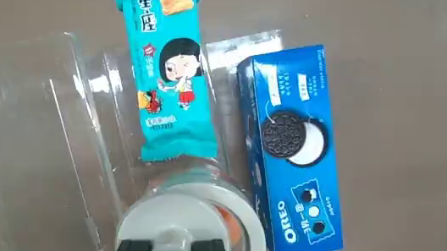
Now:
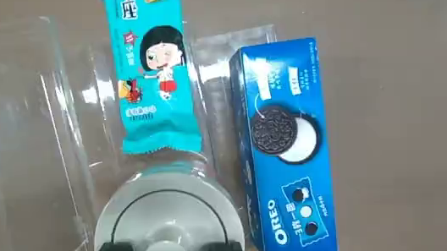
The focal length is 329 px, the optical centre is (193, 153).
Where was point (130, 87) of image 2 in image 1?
[150, 98]
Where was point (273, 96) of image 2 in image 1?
[283, 102]
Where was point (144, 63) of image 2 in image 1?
[163, 75]
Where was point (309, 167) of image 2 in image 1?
[317, 169]
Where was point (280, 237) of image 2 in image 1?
[290, 235]
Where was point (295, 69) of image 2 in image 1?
[304, 76]
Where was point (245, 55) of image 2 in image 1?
[255, 62]
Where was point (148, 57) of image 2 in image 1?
[167, 69]
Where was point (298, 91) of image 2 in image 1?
[307, 97]
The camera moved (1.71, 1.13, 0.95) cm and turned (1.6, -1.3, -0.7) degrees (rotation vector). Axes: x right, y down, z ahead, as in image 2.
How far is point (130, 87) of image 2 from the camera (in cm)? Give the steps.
Same point in image 1: (150, 98)
Lens distortion: small
With the camera's turn undone = (150, 98) rotated by (-1.6, 1.3, 0.7) degrees = (158, 107)
Disparity in x = 158 - 130 = 28 px
Pixels from centre = 158 - 193 = -35 px
Depth = (focal length * move right - pixels from centre * move ahead) / disparity = (329 * 1.71 - (-35) * 0.95) / 28 = (562.59 - (-33.25)) / 28 = 595.84 / 28 = 21.3 cm
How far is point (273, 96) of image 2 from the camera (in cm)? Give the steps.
Same point in image 1: (283, 102)
Lens distortion: small
With the camera's turn undone = (283, 102) rotated by (-1.6, 1.3, 0.7) degrees = (291, 112)
Disparity in x = 291 - 273 = 18 px
Pixels from centre = 291 - 193 = 98 px
Depth = (focal length * move right - pixels from centre * move ahead) / disparity = (329 * 1.71 - 98 * 0.95) / 18 = (562.59 - 93.1) / 18 = 469.49 / 18 = 26.1 cm
